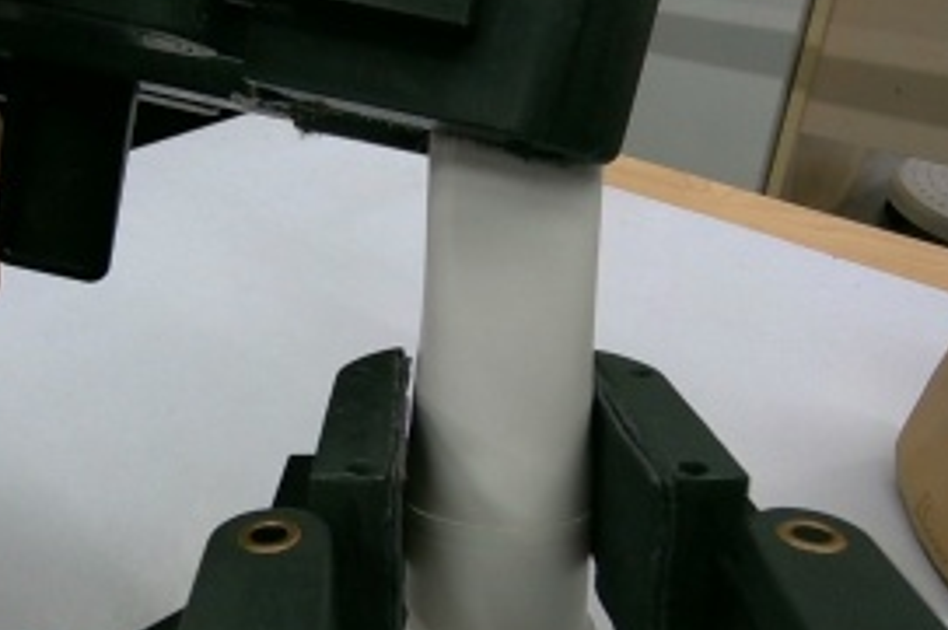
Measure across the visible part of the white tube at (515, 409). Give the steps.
Real size ≈ 1.9 cm
Edges: (412, 408), (587, 411)
Apparent size = sqrt((587 - 412)^2 + (411 - 408)^2) = 175 px
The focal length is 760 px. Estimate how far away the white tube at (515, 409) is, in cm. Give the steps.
Depth = focal length * real size / apparent size = 760 * 1.9 / 175 = 8.3 cm
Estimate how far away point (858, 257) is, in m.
0.416
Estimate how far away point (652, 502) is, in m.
0.069
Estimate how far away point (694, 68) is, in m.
1.437
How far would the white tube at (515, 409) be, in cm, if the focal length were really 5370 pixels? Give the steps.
Depth = focal length * real size / apparent size = 5370 * 1.9 / 175 = 58.3 cm
